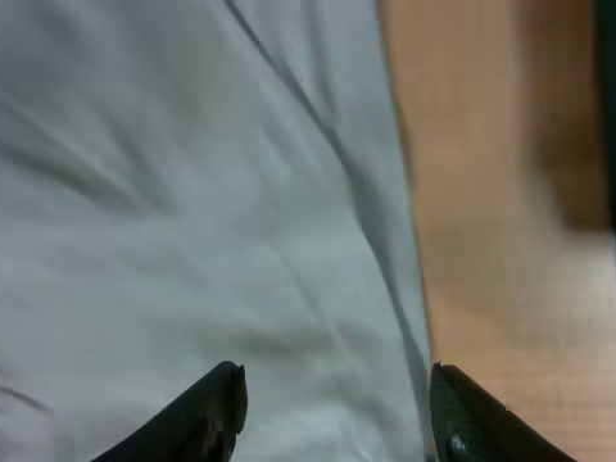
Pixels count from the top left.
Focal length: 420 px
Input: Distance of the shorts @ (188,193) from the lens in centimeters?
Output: approx. 15.2 centimeters
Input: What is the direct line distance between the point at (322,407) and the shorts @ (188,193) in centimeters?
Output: approx. 10.6 centimeters
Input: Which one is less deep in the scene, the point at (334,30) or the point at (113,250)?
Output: the point at (334,30)
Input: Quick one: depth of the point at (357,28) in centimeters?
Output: approx. 11.9 centimeters
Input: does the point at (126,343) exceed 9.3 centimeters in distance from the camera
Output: yes
